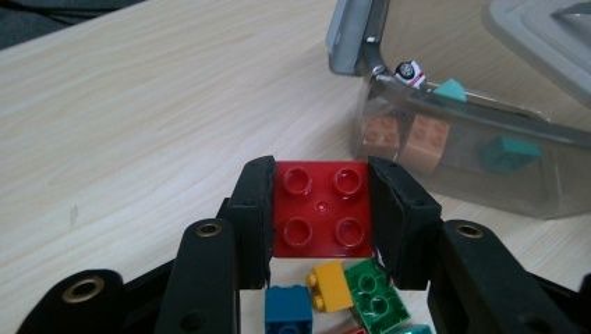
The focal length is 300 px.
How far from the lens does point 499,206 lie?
0.263m

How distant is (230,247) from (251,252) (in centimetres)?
1.4

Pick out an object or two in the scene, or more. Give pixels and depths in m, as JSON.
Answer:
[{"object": "red brick", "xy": [321, 208], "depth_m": 0.105}]

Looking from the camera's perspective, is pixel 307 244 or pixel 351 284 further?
pixel 351 284

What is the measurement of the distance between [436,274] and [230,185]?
213 mm

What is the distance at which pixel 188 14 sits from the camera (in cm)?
35.6

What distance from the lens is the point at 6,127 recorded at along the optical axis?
281 mm

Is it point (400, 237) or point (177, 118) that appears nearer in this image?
point (400, 237)

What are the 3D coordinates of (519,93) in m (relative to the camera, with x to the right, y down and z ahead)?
(0.245, -0.081, 0.328)

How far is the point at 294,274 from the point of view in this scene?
23.7 cm

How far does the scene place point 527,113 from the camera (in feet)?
1.032

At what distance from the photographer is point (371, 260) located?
0.224 meters

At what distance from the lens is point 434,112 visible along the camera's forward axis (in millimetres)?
154

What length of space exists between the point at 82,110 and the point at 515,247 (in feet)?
1.359

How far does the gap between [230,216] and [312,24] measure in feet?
1.105

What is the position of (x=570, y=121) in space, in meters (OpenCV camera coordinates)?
(0.290, -0.048, 0.316)

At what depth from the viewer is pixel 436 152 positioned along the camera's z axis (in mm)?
204

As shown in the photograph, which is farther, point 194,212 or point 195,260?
point 194,212
